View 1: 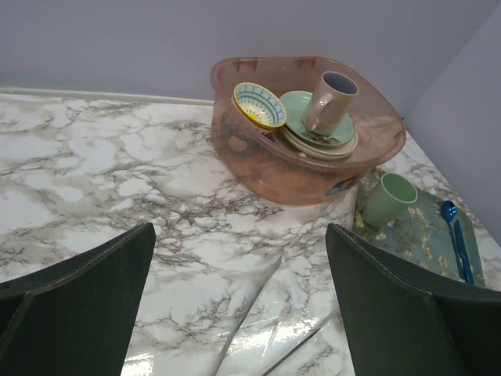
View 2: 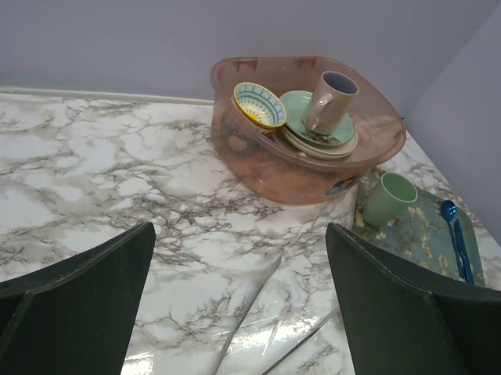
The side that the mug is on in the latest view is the right.
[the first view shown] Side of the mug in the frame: right.
